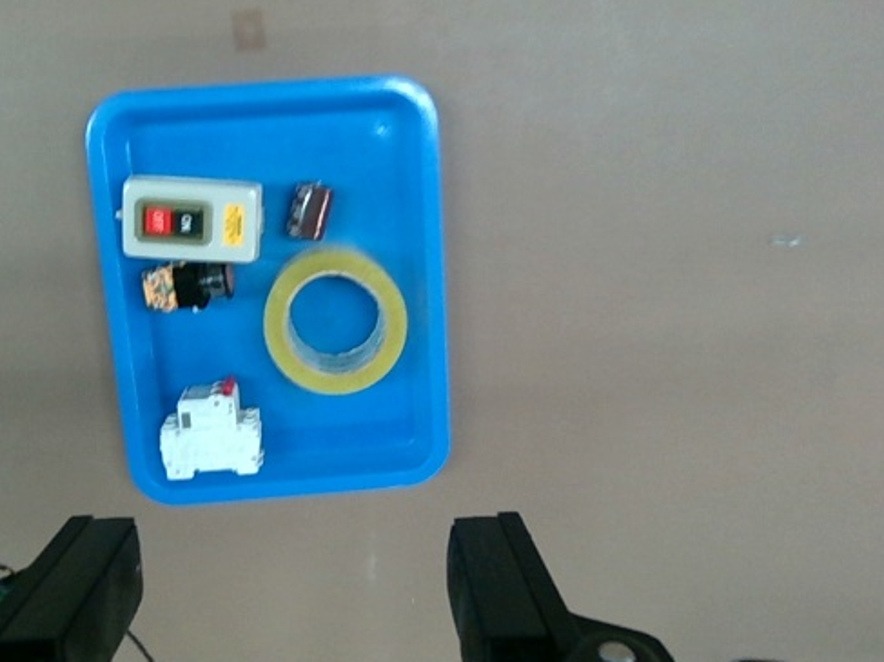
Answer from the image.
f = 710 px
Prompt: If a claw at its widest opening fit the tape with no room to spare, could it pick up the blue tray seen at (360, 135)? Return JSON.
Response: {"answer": "no"}

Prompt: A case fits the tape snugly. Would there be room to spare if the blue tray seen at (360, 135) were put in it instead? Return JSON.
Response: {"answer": "no"}

